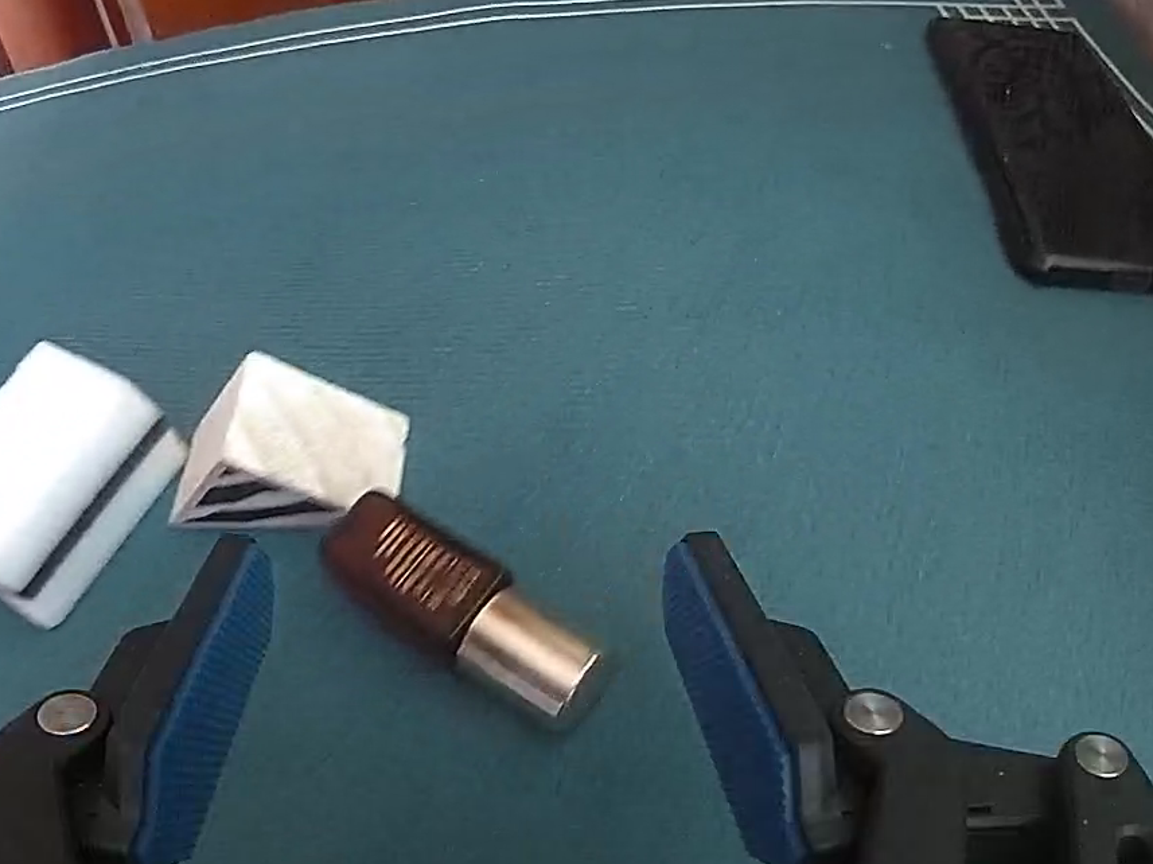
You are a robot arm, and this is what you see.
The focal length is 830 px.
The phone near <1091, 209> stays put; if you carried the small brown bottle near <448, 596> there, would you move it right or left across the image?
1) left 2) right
2
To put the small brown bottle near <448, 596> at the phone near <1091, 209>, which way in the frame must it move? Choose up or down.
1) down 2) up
2
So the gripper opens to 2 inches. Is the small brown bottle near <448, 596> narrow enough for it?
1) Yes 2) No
1
